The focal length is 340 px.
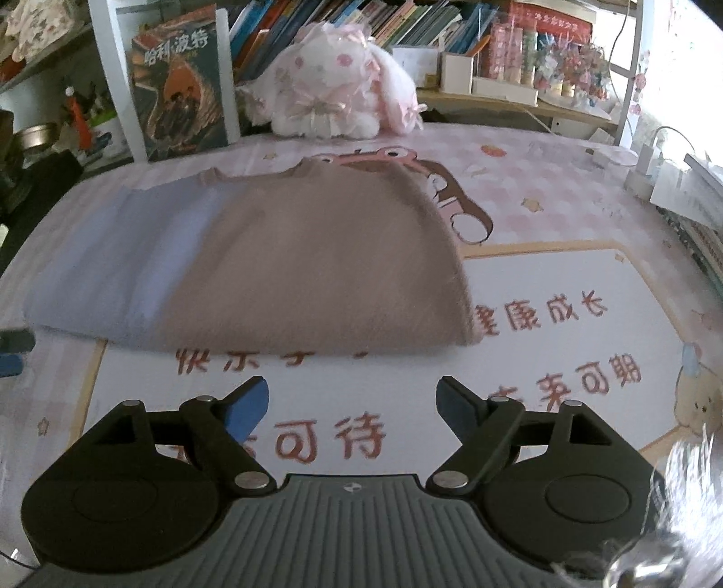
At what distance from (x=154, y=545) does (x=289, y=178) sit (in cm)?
35.0

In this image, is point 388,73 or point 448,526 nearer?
point 448,526

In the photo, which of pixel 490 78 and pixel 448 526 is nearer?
pixel 448 526

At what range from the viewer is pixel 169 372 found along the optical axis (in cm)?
19.6

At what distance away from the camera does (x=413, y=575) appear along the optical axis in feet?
0.114

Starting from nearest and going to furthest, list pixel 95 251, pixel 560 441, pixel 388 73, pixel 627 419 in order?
pixel 560 441, pixel 627 419, pixel 95 251, pixel 388 73

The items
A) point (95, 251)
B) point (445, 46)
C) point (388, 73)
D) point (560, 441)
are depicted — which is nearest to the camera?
point (560, 441)

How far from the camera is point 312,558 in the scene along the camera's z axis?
38 millimetres

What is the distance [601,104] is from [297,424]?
2.515ft

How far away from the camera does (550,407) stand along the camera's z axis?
0.174 m

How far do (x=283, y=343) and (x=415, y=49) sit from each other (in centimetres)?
51.8

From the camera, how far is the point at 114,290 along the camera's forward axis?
0.818ft

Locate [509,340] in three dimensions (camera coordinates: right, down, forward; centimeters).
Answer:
(10.6, 2.6, 20.7)

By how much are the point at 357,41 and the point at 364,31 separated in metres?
0.032

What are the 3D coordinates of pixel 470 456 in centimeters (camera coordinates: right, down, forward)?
(2.5, 3.3, 6.4)

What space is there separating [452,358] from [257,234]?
0.618 feet

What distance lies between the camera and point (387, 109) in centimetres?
39.3

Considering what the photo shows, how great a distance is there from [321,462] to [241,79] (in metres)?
0.578

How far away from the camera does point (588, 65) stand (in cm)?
39.3

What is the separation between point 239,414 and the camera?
0.313ft

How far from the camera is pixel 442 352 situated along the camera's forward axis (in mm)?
205

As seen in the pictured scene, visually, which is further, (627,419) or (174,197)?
(174,197)

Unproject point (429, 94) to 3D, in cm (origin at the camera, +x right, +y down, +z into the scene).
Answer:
(12.8, -34.2, 47.1)
